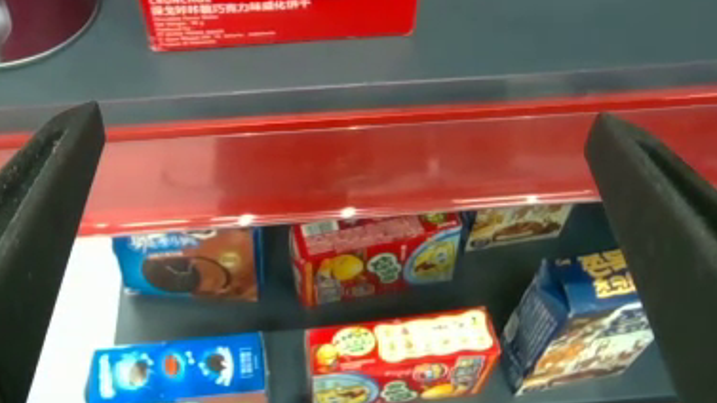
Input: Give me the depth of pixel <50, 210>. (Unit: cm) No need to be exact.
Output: Its depth is about 10cm.
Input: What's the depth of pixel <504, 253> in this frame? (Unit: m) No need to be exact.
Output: Depth: 0.62m.
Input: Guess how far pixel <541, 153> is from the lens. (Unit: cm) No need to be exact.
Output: Roughly 22cm from the viewpoint.
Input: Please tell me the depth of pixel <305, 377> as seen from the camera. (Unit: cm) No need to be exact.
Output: The depth is 53cm.
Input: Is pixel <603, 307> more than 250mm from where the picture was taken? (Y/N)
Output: Y
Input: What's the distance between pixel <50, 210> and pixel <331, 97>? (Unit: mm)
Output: About 124mm.
